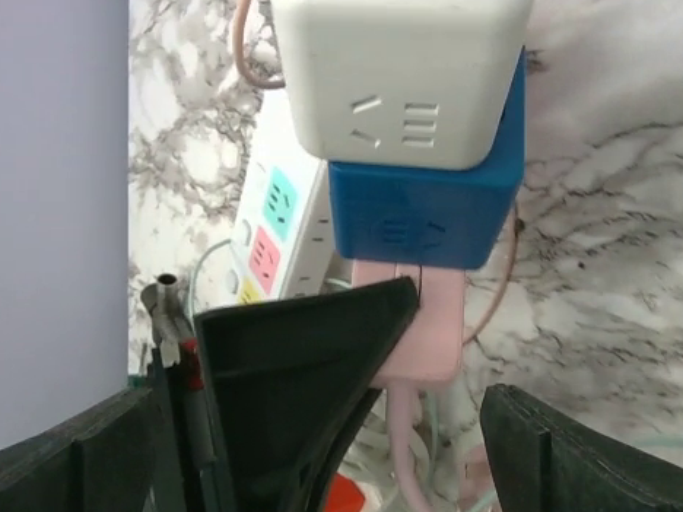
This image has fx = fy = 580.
Scanning the image from right to left, is the white power strip seen at 283,247 passed before the white plug seen at 400,57? no
Suppose we store range-from-camera for the white power strip seen at 283,247 and the white plug seen at 400,57. Which gets the minimum of the two ranges, the white plug seen at 400,57 or the white power strip seen at 283,247? the white plug
A rangefinder aimed at the white plug seen at 400,57 accidentally measured the white power strip seen at 283,247 instead. Is the resulting reading for the white plug seen at 400,57 too low or too high? too high
Suppose the camera were aimed squarely at the white plug seen at 400,57. Which way, right or left, should it pan to center the white power strip seen at 283,247? left
To drag a selection box from the center of the white plug seen at 400,57 to the center of the white power strip seen at 283,247 in top-origin pixel coordinates, would the y displacement be negative or positive? positive
